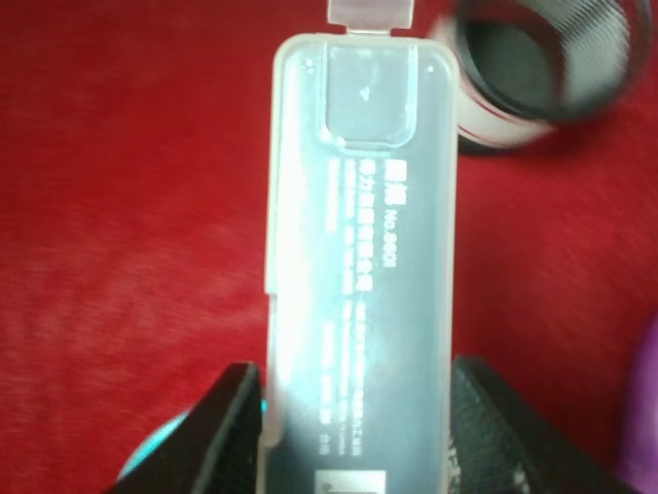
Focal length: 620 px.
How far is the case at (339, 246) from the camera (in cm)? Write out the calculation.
Real size ≈ 3.6 cm
Opposite edges: (267, 245), (454, 249)
Size in the image = sqrt((454 - 267)^2 + (249 - 245)^2) = 187 px
Distance = focal length * real size / size in the image = 620 * 3.6 / 187 = 11.9 cm
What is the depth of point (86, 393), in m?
0.289
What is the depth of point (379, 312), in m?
0.117
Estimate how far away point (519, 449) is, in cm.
8.8
